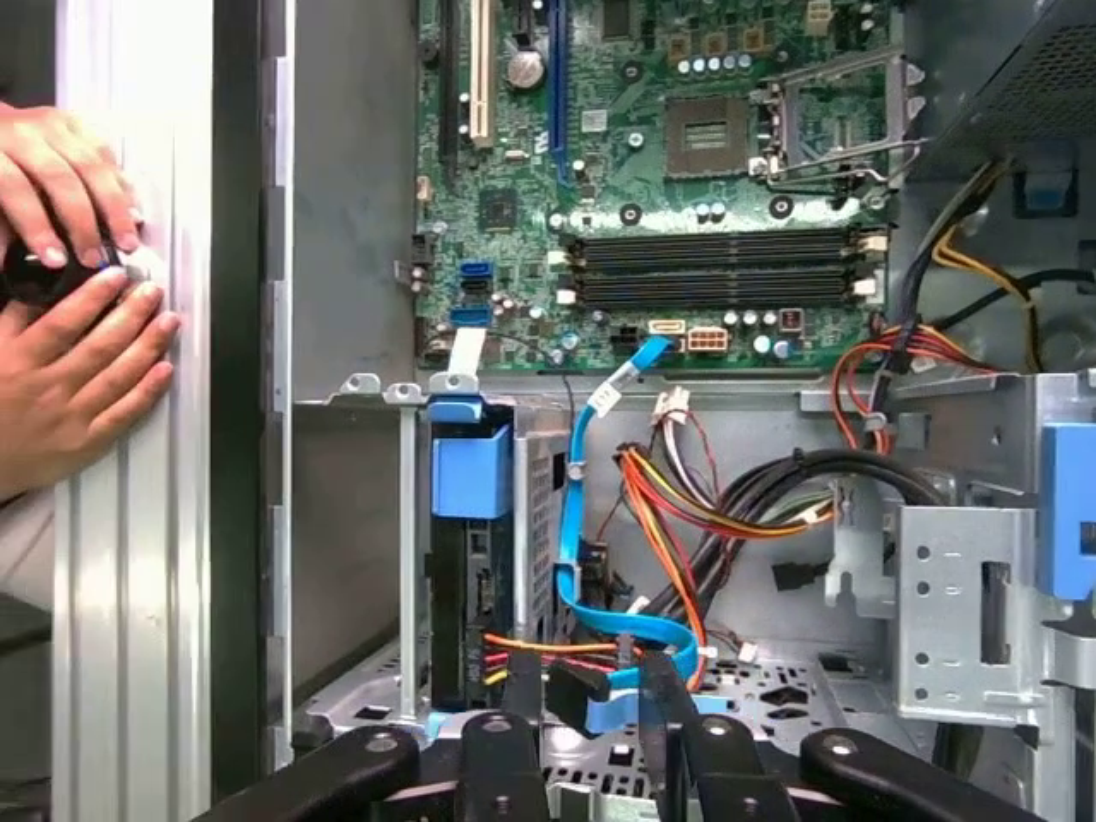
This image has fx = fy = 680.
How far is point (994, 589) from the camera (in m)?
0.186
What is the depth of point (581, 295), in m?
0.346
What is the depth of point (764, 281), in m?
0.328
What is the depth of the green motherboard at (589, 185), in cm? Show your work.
Real size ≈ 22.6 cm
Edge pixels: (418, 185), (862, 185)
Size in pixels = 862 − 418 = 444 px
Distance = focal length × real size / size in pixels = 680 × 22.6 / 444 = 34.6 cm
